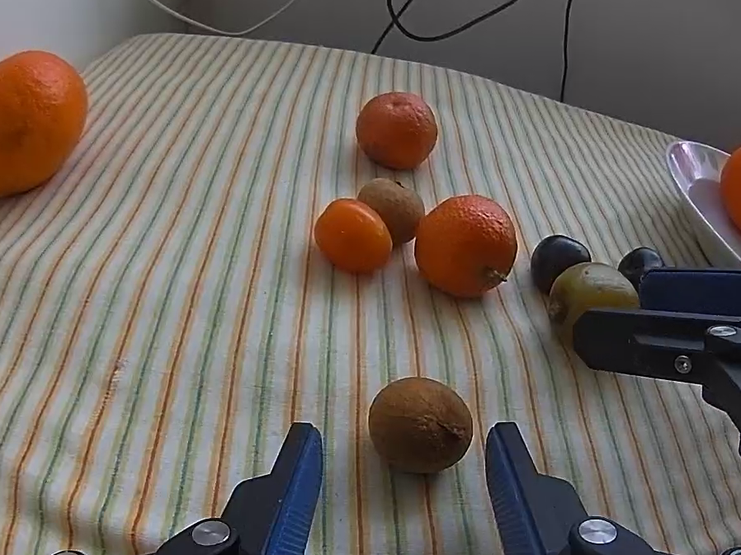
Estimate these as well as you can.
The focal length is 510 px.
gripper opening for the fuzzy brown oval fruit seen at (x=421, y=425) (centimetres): 3
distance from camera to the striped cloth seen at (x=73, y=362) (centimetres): 13
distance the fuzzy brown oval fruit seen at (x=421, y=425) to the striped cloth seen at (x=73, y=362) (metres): 0.10
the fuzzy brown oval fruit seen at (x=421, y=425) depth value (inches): 5
